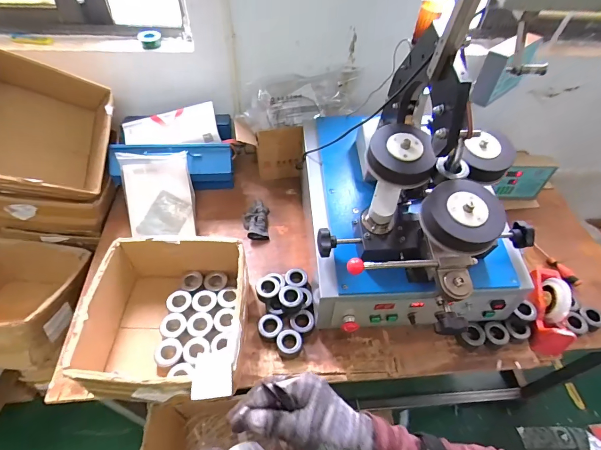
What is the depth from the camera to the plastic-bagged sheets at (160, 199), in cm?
101.1
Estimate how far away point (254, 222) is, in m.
1.076
